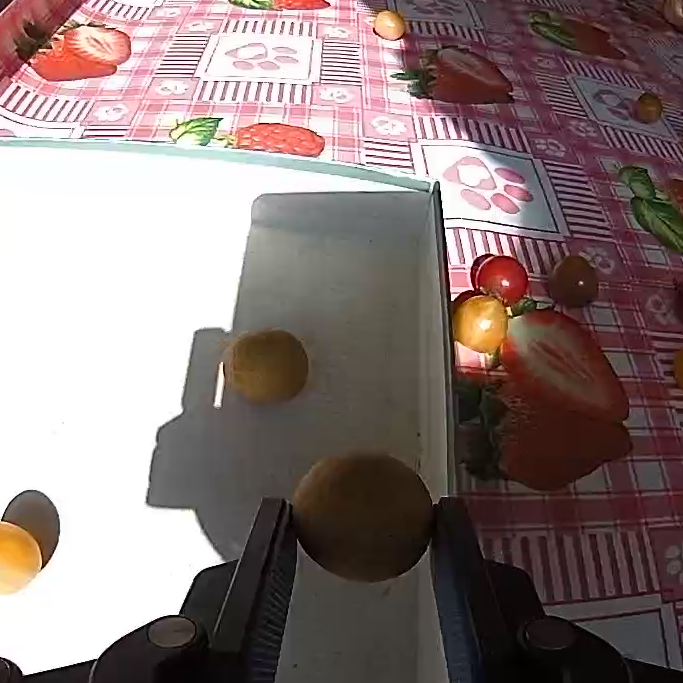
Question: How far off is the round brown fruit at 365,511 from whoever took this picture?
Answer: 11.3 cm.

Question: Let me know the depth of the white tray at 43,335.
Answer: 21.2 cm.

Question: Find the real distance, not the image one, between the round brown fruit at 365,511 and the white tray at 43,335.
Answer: 16.1 cm.

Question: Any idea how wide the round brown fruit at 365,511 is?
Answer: 2.7 cm.

